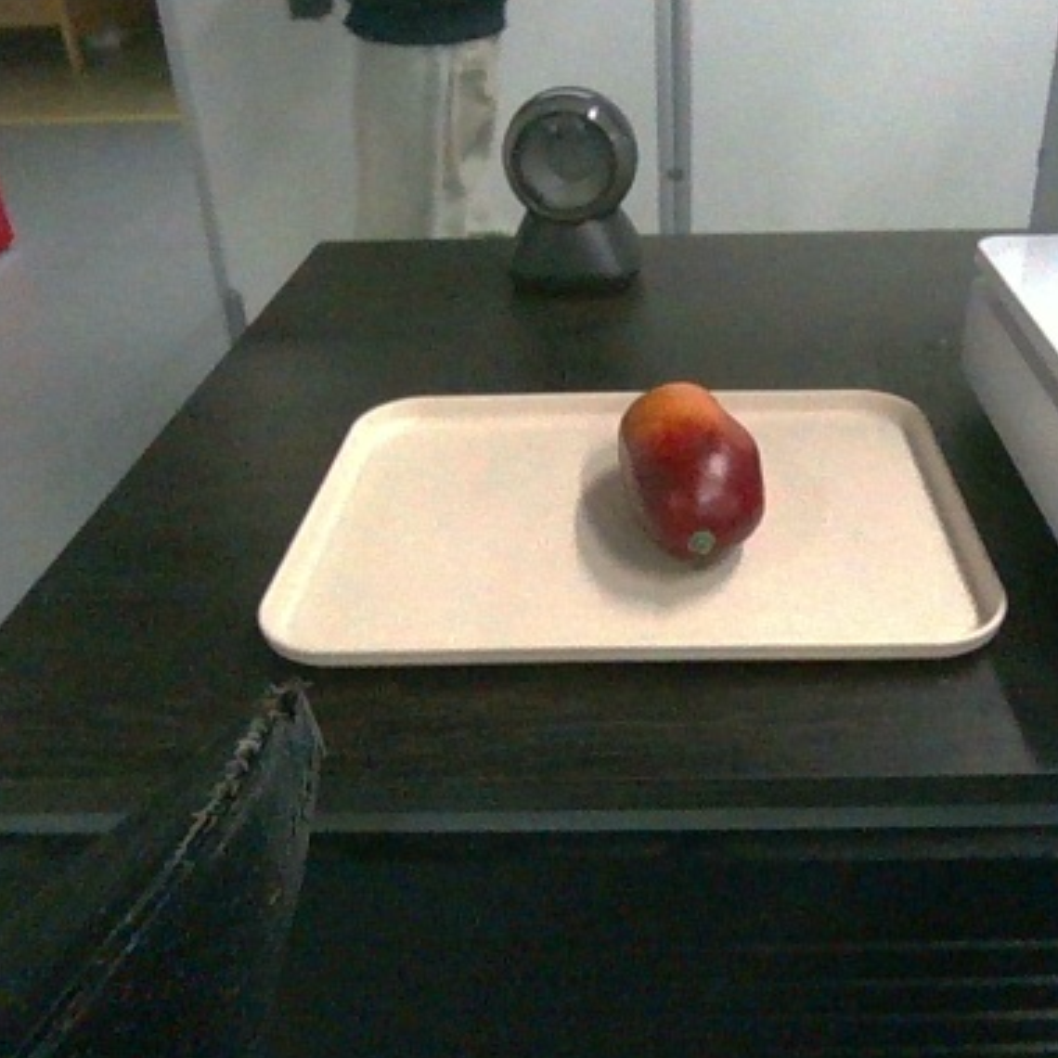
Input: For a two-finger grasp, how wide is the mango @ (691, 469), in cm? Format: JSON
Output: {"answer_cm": 5.8}
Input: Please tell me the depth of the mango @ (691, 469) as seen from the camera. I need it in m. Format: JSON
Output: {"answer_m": 0.474}
